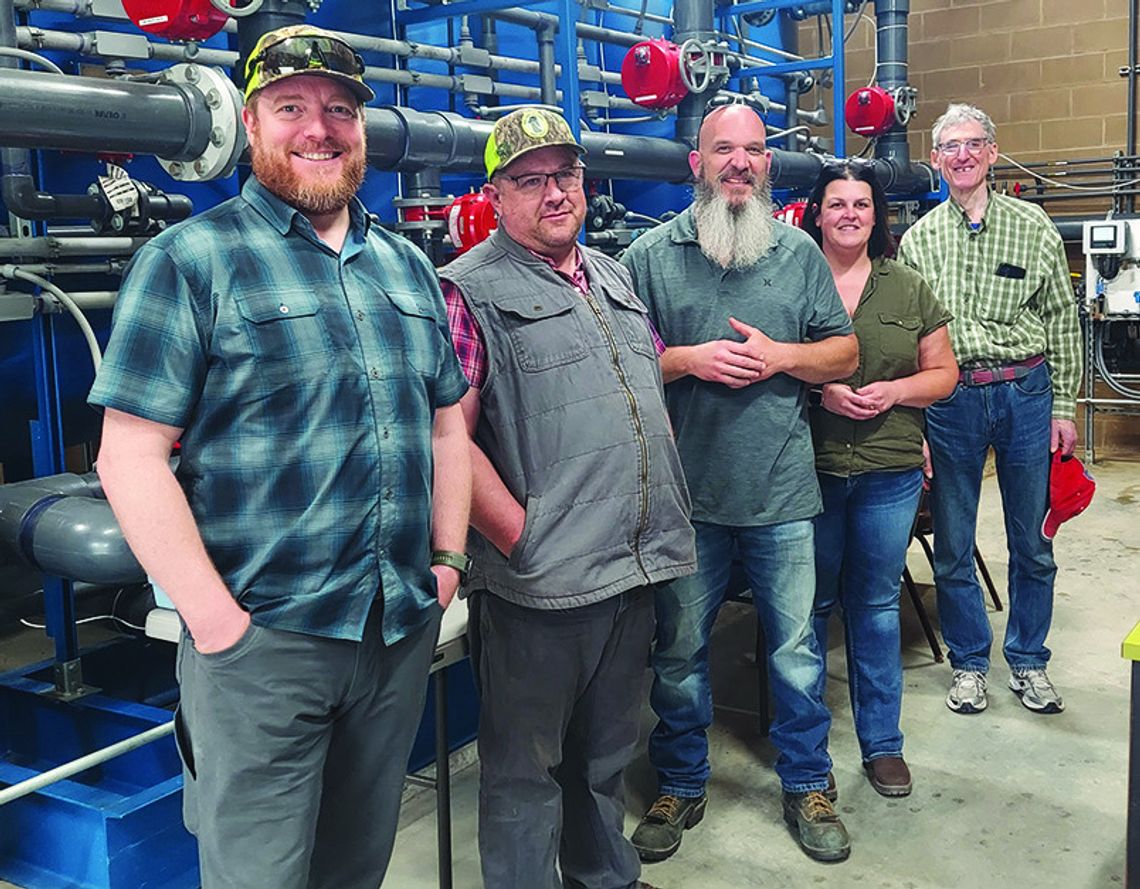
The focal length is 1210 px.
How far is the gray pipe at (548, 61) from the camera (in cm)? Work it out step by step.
Edge pixels: (545, 26), (550, 105)
Real size: about 26.1 cm
Size in the image = sqrt((550 - 545)^2 + (105 - 26)^2) = 79 px
Depth = focal length * real size / size in the image = 1210 * 26.1 / 79 = 399.8 cm
